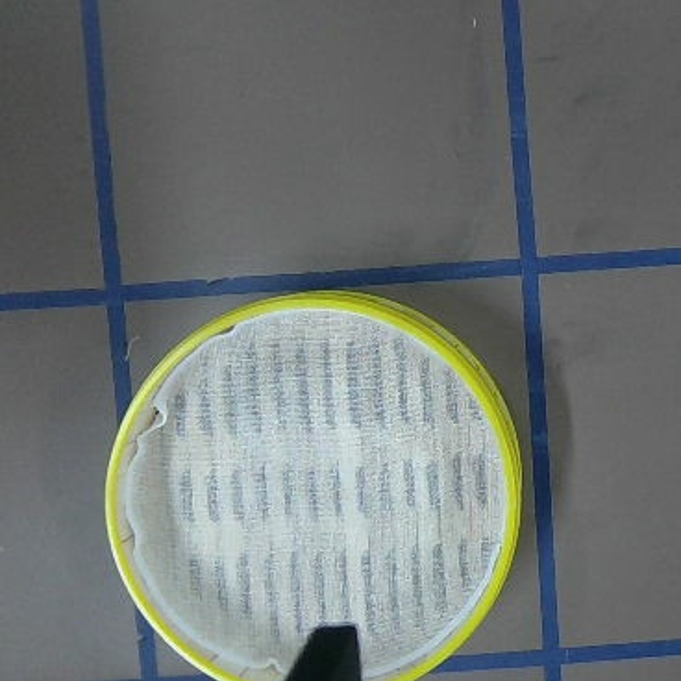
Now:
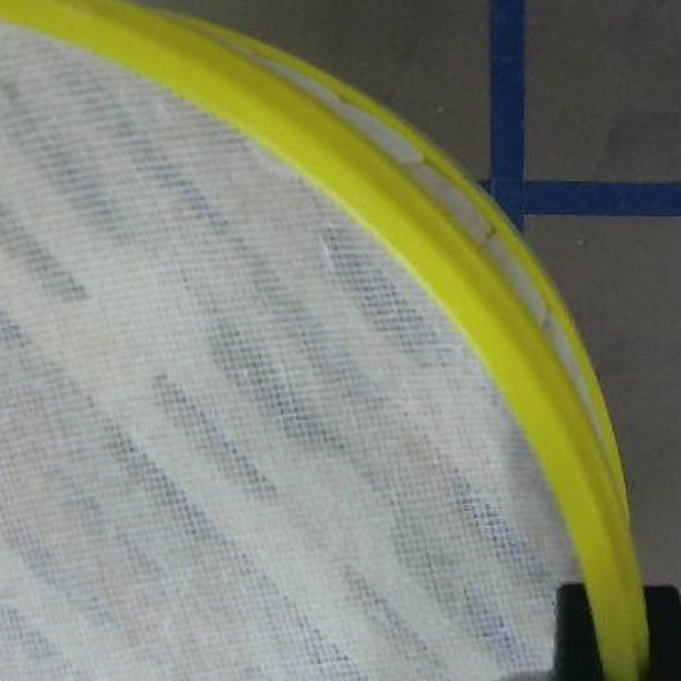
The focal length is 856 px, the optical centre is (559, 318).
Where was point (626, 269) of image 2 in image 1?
[593, 297]
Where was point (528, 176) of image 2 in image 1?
[539, 255]
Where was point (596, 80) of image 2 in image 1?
[568, 205]
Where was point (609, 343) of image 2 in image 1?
[588, 336]
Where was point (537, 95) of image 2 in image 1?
[540, 215]
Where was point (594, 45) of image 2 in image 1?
[566, 189]
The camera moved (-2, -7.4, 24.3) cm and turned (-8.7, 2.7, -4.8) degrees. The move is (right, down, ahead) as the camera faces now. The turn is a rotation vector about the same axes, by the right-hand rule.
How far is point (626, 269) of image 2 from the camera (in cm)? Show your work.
Same point in image 1: (593, 297)
Lens distortion: small
Corrected for the turn = (593, 297) rotated by (8.7, -2.7, 4.8) degrees = (560, 167)
Shift in y = 167 − 269 = -102 px
Pixels from centre = 167 − 318 = -151 px
Depth = (focal length × move down − pixels from centre × move ahead) ÷ shift = (856 × (-7.4) − (-151) × 24.3) ÷ (-102) = (-6334.4 − (-3669.3)) ÷ (-102) = -2665.1 ÷ (-102) = 26.1 cm
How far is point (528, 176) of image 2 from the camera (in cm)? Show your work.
Same point in image 1: (539, 255)
Lens distortion: small
Corrected for the turn = (539, 255) rotated by (8.7, -2.7, 4.8) degrees = (509, 118)
Shift in y = 118 − 176 = -58 px
Pixels from centre = 118 − 318 = -200 px
Depth = (focal length × move down − pixels from centre × move ahead) ÷ shift = (856 × (-7.4) − (-200) × 24.3) ÷ (-58) = (-6334.4 − (-4860)) ÷ (-58) = -1474.4 ÷ (-58) = 25.4 cm
